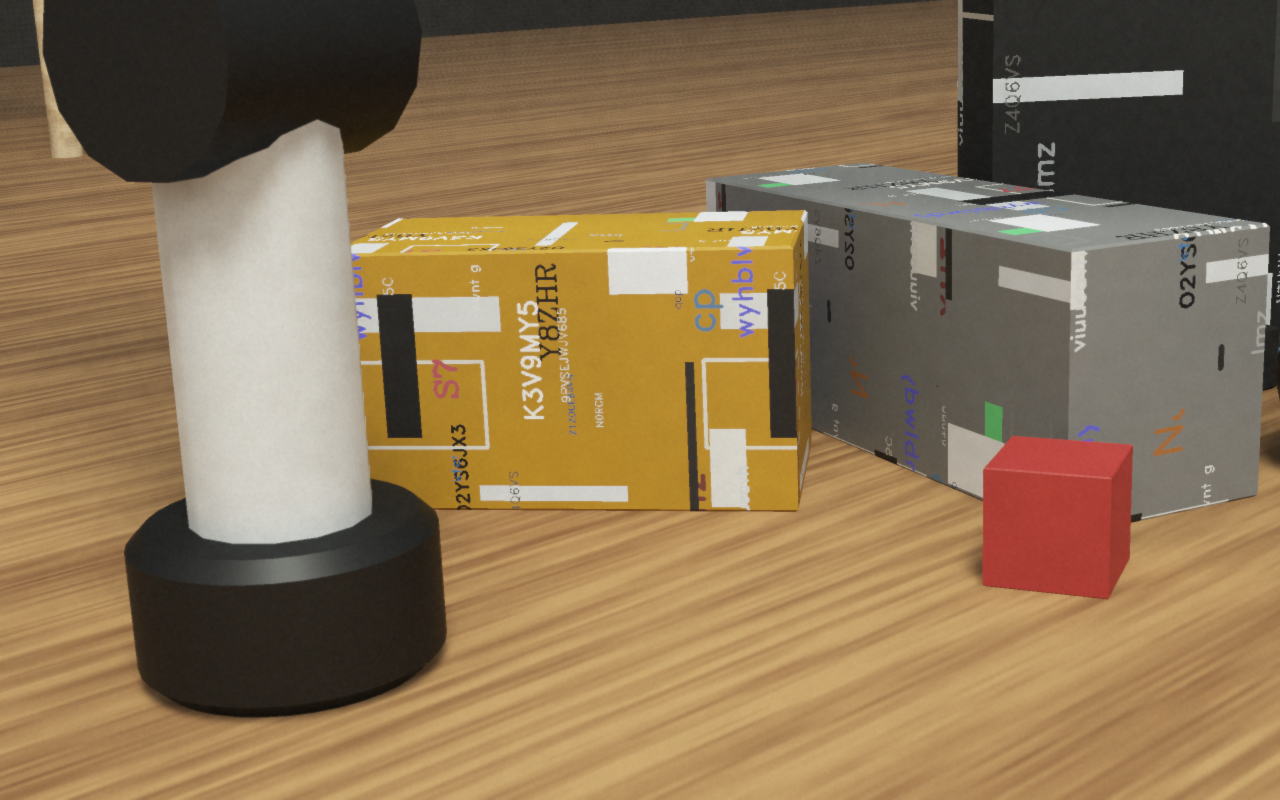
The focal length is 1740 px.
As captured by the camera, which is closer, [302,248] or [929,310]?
[302,248]

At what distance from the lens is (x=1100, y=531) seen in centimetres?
40.9

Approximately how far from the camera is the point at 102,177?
4.683ft

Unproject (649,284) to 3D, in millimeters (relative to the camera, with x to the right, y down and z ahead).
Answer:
(3, -32, 478)

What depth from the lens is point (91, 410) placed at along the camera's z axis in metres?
0.641

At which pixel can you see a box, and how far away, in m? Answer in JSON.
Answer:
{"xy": [588, 360], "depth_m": 0.486}

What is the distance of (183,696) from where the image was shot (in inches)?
14.45

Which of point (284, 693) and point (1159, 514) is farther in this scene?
point (1159, 514)

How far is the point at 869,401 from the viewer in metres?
0.537

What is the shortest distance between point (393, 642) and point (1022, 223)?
219 millimetres

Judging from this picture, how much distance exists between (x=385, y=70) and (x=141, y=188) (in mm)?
1030

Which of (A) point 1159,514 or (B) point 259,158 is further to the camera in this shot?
(A) point 1159,514

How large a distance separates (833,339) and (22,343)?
39.8 centimetres

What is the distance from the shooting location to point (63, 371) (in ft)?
2.324

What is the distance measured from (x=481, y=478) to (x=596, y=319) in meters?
0.058

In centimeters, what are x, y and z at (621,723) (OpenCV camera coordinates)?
(-0.4, 6.6, 35.7)

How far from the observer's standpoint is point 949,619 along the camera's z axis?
405 millimetres

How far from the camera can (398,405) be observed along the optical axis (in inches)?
19.58
